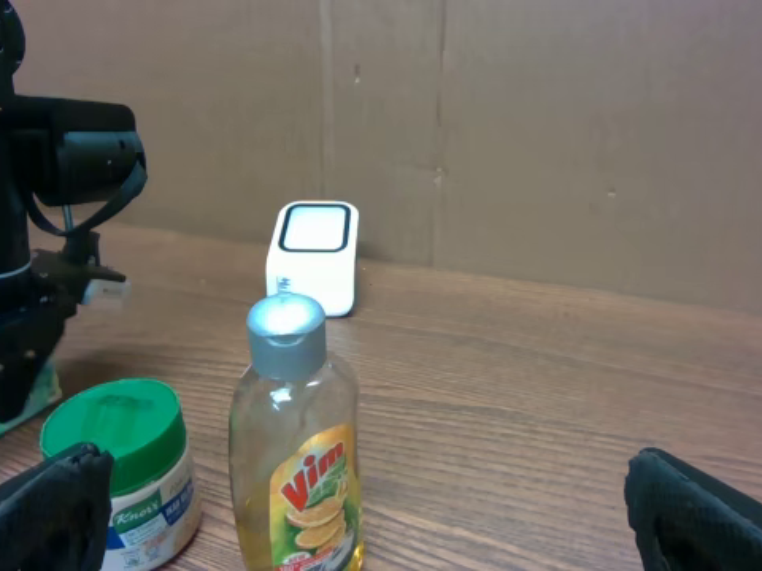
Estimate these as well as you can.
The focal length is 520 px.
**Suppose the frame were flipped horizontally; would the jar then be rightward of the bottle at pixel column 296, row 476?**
Yes.

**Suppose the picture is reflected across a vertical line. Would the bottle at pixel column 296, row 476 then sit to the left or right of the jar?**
Left.

